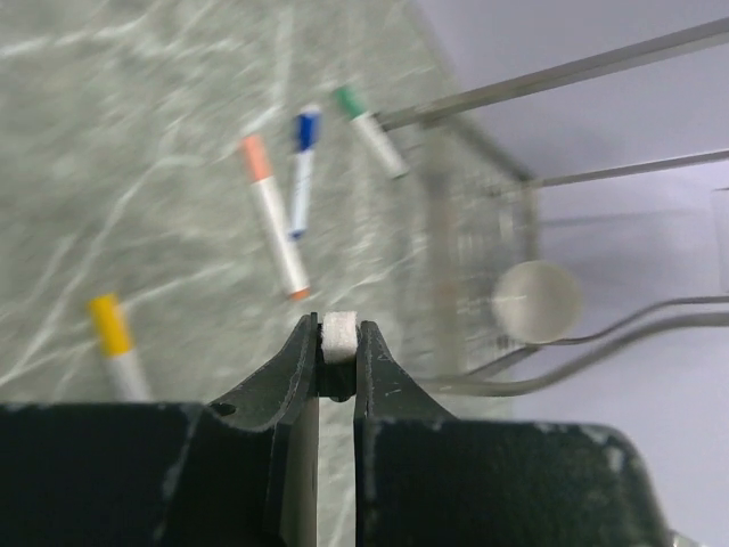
Down or up in the picture: which way must the yellow cap near <105, 310> go to end up at the blue-marked pen near <310, 116>?
(a) down (b) up
Answer: b
The yellow cap near <105, 310> stays put while the blue-marked pen near <310, 116> is moved to it. Is that move closer to the camera or farther from the camera?
(a) farther (b) closer
Answer: b
is the yellow cap near <105, 310> closer to the camera than the green cap near <345, 96> or farther? pick one please
(a) farther (b) closer
Answer: b
To end up at the yellow cap near <105, 310>, should the blue-marked pen near <310, 116> be nudged left or right?
(a) right (b) left
Answer: b
Consider the yellow cap near <105, 310>. Is the green cap near <345, 96> to its right or its left in the image?
(a) right (b) left
Answer: a
Ignoring left and right, is the green cap near <345, 96> up or down from the yellow cap near <105, 310> in the picture?
(a) up (b) down
Answer: a
